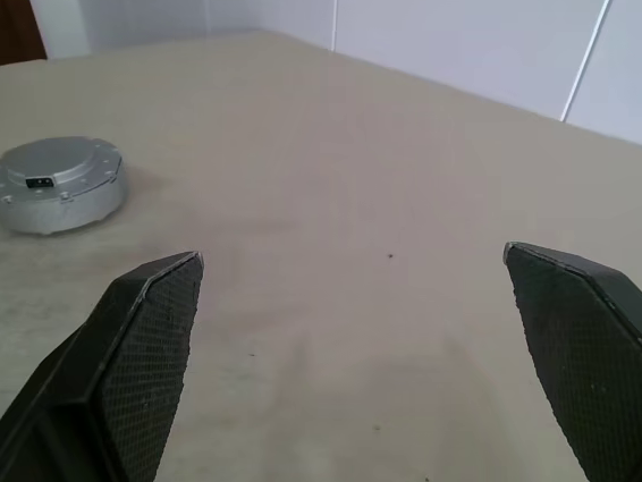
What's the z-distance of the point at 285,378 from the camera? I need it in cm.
It's 22.5 centimeters away.

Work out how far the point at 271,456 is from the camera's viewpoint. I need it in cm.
19.3 centimeters from the camera.

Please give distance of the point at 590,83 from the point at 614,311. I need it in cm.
Straight line: 54.6 centimeters.

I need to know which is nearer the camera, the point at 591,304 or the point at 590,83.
The point at 591,304 is in front.

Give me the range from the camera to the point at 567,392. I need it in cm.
Somewhere near 7.9 centimeters.

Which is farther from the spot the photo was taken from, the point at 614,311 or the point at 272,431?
The point at 272,431, I'd say.

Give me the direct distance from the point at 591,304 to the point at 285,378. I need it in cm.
Just about 17.4 centimeters.

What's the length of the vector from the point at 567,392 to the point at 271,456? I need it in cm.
They're about 14.7 centimeters apart.

